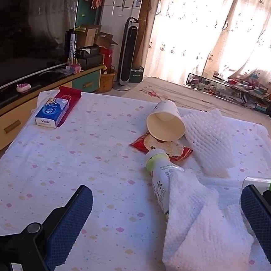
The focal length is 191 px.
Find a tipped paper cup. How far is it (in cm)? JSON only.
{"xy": [166, 125], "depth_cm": 38.2}
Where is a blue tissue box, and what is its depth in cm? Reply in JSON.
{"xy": [53, 112], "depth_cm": 35.1}
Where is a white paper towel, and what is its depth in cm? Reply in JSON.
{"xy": [203, 233], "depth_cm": 18.1}
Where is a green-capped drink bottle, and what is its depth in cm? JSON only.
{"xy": [161, 177], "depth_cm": 25.6}
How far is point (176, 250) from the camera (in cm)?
15.9
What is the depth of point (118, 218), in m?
0.233
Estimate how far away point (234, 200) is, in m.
0.300
